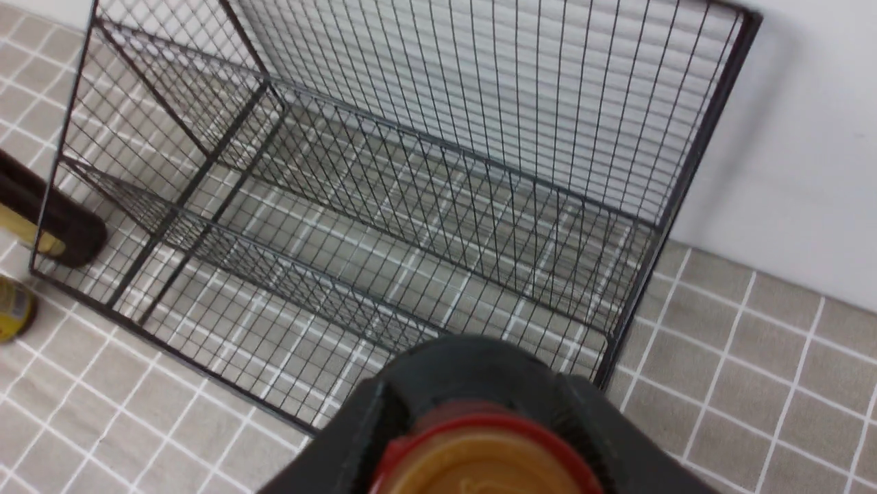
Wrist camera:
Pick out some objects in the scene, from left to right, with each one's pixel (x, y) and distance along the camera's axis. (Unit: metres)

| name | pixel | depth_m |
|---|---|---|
| yellow jar | [18, 304] | 0.510 |
| dark glass bottle | [72, 235] | 0.510 |
| black wire basket | [293, 198] | 0.561 |

